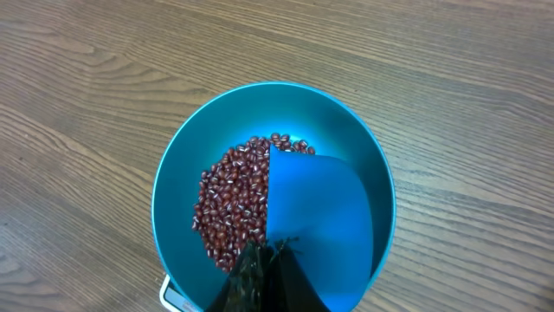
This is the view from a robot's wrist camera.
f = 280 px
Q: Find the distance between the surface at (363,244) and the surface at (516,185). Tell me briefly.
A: About 9 inches, straight-line.
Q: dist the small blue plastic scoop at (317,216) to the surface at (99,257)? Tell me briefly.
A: Roughly 12 inches in a straight line.
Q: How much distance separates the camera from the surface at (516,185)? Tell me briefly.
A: About 10 inches from the camera.
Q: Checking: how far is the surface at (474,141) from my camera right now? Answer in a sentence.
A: It's 10 inches away.
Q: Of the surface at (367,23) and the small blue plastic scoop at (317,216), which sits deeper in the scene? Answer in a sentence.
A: It's the surface at (367,23).
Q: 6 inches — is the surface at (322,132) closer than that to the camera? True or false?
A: false
